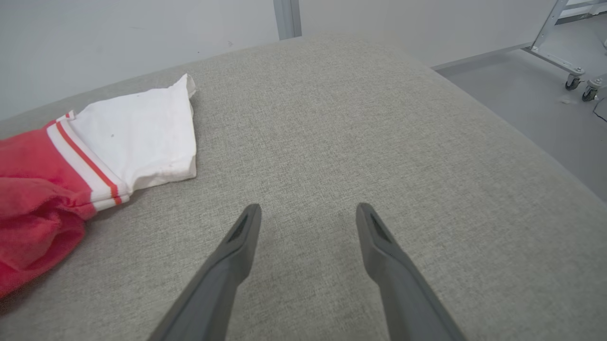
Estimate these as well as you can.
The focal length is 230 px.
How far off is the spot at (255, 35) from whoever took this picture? ~48.6 centimetres
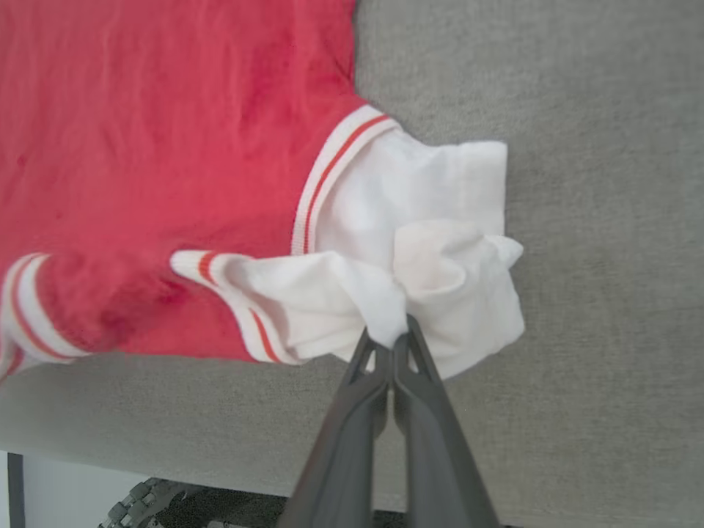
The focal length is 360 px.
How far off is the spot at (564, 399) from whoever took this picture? ~14.5 centimetres
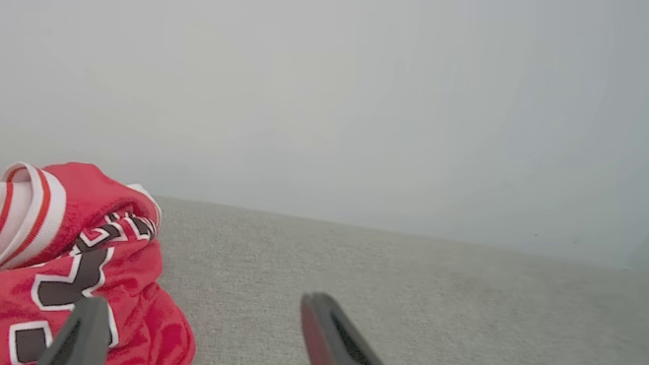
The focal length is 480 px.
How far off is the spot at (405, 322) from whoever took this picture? ~35.1 centimetres
